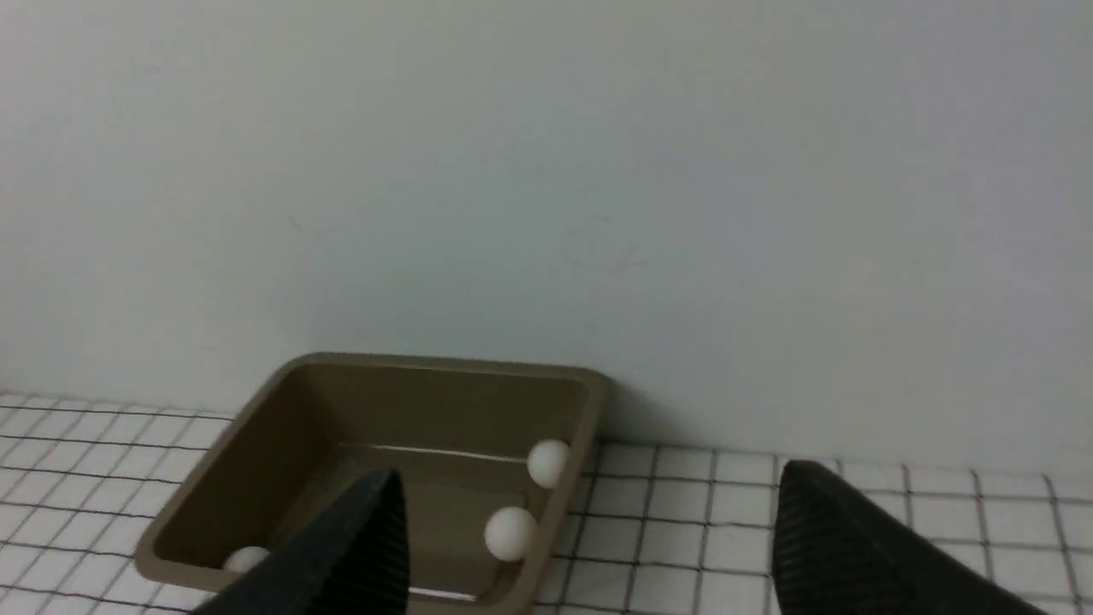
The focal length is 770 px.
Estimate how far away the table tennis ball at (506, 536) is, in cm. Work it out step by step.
True size ≈ 4.0 cm
Edges: (496, 558), (521, 508)
Size in the image = √((521 − 496)² + (558 − 508)²) = 56 px
Depth = focal length × true size ÷ size in the image = 770 × 4.0 ÷ 56 = 55.0 cm
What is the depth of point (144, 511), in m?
0.740
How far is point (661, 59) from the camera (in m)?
0.440
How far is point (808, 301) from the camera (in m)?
0.521
